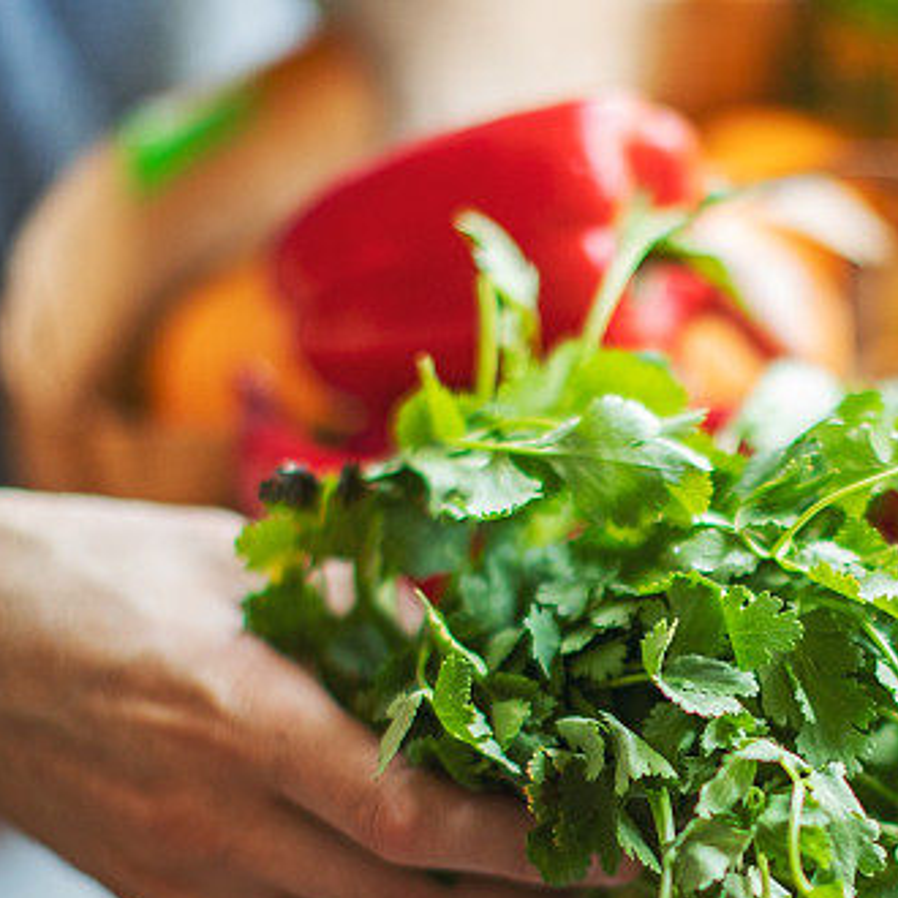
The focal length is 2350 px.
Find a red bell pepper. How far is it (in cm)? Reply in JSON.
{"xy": [420, 259], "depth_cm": 64.8}
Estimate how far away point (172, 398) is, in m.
0.766
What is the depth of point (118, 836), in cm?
54.6
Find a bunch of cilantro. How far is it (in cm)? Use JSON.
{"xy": [714, 706], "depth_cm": 45.9}
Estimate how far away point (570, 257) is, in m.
0.631
